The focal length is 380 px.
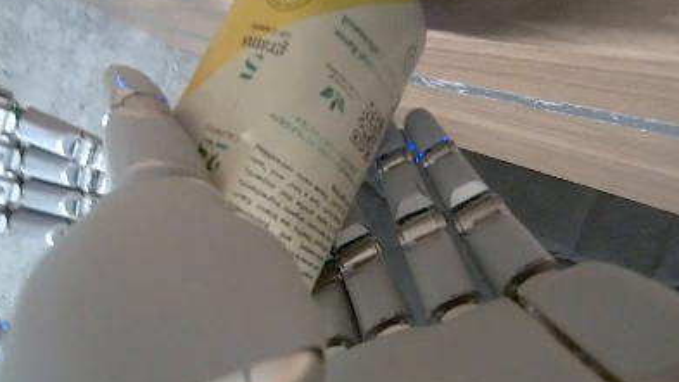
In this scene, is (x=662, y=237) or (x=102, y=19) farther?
(x=102, y=19)

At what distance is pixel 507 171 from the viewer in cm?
48.6

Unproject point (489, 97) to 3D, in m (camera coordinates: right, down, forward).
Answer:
(0.097, -0.054, 0.256)

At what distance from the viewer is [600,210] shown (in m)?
0.420

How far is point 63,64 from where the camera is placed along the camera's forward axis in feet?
2.092

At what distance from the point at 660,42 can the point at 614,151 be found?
0.505ft

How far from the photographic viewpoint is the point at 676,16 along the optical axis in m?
0.115

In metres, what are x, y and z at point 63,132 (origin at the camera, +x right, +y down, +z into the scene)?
(-0.174, -0.033, 0.247)

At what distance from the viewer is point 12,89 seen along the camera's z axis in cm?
59.8

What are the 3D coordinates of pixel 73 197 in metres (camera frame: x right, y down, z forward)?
(-0.176, 0.005, 0.255)

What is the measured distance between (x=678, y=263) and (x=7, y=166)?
21.92 inches

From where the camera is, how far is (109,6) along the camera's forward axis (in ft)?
1.822

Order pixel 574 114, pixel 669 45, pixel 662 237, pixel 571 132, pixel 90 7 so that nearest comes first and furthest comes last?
1. pixel 669 45
2. pixel 574 114
3. pixel 571 132
4. pixel 662 237
5. pixel 90 7

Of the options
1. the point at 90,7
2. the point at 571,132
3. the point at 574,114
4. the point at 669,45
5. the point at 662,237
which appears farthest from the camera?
the point at 90,7

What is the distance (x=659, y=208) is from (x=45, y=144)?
1.689 ft

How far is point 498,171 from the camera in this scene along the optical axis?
49.2 cm

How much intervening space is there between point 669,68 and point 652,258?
0.333 m

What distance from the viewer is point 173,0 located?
357 millimetres

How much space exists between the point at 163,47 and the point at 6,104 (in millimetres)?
550

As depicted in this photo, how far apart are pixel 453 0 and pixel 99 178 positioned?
23.7cm

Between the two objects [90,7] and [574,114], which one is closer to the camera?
[574,114]

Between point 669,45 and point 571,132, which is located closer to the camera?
point 669,45

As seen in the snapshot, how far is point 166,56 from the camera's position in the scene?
743mm
